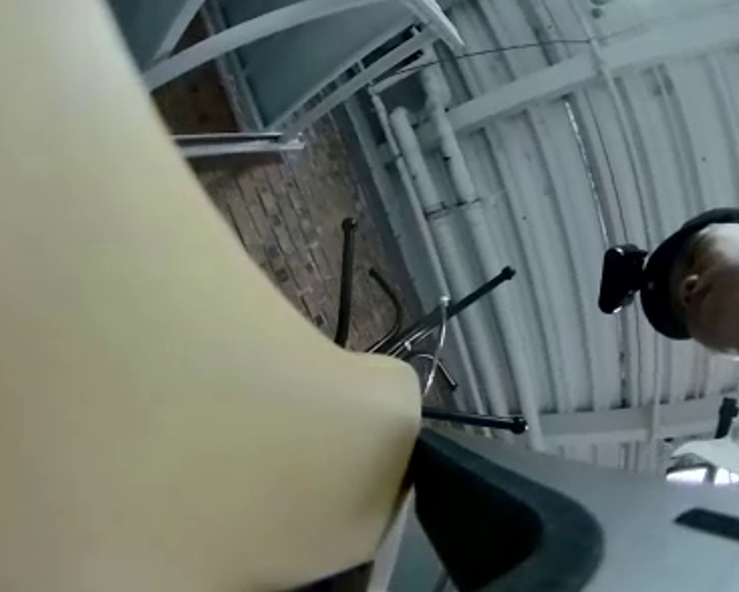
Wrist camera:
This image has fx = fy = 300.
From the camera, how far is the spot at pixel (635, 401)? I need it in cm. Approx. 147.9 cm.
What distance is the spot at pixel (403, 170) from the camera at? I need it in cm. Approx. 130.9 cm.
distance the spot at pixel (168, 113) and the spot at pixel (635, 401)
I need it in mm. Approx. 2634 mm.
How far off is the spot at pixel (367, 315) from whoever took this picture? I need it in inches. Approx. 48.7 in.
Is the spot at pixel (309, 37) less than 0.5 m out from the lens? Nope.
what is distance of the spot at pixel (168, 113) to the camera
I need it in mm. Approx. 681 mm.
